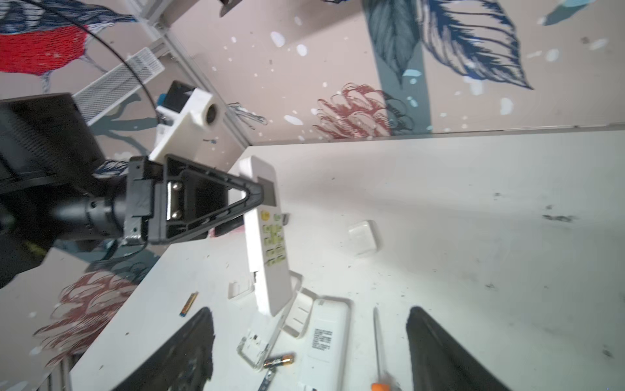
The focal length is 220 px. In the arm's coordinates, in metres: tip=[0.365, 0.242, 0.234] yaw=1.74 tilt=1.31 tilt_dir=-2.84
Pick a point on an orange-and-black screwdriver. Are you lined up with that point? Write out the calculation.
Orange-and-black screwdriver: pixel (378, 338)
Going straight down, the gripper lands at: (397, 389)
Error right in the picture ≈ -0.009 m
Error up in the picture ≈ 0.046 m
Picture right, in the arm's axes = (cos(yaw), sin(yaw)) = (cos(1.74), sin(1.74)) = (-0.168, 0.986)
Picture up, in the arm's axes = (-sin(yaw), cos(yaw)) = (-0.986, -0.168)
Move = error right × picture right + error up × picture up = -0.009 × (-0.168, 0.986) + 0.046 × (-0.986, -0.168) = (-0.044, -0.017) m
Target = tip + move = (0.365, 0.242) + (-0.044, -0.017) = (0.321, 0.225) m
Distance to move = √((-0.044)² + (-0.017)²) = 0.047 m
Lined up (within 0.02 m)? 0.047 ≥ 0.02, so no
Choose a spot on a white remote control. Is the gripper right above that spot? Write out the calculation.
White remote control: pixel (267, 237)
Going straight down, the gripper lands at: (397, 389)
Error right in the picture ≈ -0.057 m
Error up in the picture ≈ 0.081 m
Picture right, in the arm's axes = (cos(yaw), sin(yaw)) = (cos(1.74), sin(1.74)) = (-0.168, 0.986)
Picture up, in the arm's axes = (-sin(yaw), cos(yaw)) = (-0.986, -0.168)
Move = error right × picture right + error up × picture up = -0.057 × (-0.168, 0.986) + 0.081 × (-0.986, -0.168) = (-0.070, -0.070) m
Target = tip + move = (0.365, 0.242) + (-0.070, -0.070) = (0.295, 0.172) m
Distance to move = √((-0.070)² + (-0.070)²) = 0.099 m
Lined up (within 0.02 m)? 0.099 ≥ 0.02, so no
